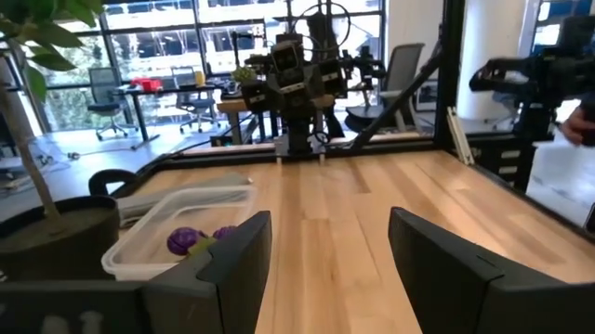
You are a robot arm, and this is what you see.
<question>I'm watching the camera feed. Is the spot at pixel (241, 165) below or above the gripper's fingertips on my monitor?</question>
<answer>above</answer>
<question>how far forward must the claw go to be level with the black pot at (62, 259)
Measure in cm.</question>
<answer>14.9</answer>
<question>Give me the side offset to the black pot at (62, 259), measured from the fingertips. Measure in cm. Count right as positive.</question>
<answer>-24.5</answer>
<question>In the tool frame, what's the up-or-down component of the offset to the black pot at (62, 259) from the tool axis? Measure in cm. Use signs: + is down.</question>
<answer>12.8</answer>
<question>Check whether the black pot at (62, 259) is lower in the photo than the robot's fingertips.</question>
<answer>yes</answer>
